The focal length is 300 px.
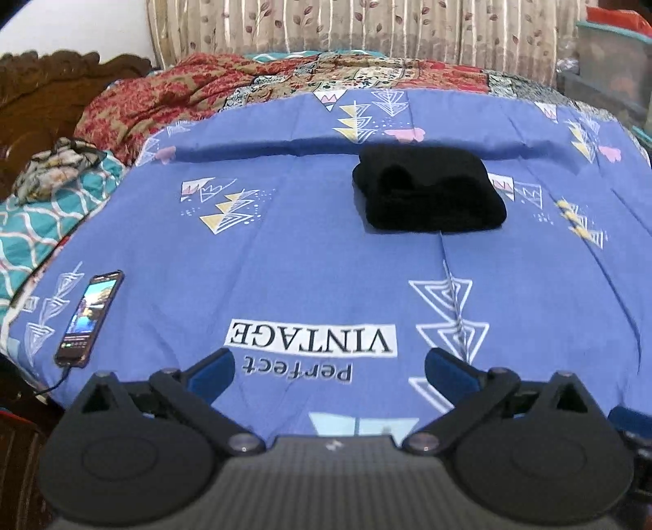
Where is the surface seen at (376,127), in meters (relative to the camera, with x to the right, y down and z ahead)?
(0.077, -0.271, 0.486)

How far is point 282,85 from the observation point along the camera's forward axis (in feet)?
1.965

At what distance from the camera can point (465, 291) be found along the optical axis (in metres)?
0.259

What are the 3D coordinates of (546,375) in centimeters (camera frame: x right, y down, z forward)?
(16.8, 7.5, 18.6)

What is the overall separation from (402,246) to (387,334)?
0.114 m

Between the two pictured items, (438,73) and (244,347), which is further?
(438,73)

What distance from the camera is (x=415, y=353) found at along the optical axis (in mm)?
219

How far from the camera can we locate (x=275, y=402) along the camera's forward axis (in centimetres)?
19.5

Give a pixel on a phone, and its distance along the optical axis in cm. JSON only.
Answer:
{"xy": [90, 318], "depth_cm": 24.7}

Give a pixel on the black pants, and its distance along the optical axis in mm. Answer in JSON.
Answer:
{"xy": [428, 192], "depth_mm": 294}

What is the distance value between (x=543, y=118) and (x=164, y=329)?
2.500 ft

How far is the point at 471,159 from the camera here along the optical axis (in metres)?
0.319

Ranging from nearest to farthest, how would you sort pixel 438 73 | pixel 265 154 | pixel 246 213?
pixel 246 213 < pixel 265 154 < pixel 438 73

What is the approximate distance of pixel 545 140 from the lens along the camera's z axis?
17.63 inches

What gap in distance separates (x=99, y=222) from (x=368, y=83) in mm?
595

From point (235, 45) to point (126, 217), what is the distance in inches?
38.29

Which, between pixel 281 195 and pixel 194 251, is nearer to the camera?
pixel 194 251

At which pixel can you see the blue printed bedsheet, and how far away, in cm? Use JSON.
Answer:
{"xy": [310, 253], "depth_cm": 31.0}

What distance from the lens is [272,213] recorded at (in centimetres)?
36.9

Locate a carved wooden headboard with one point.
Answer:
(45, 94)

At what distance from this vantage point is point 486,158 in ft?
1.519

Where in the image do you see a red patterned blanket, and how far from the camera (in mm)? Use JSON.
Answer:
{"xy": [163, 98], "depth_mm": 605}
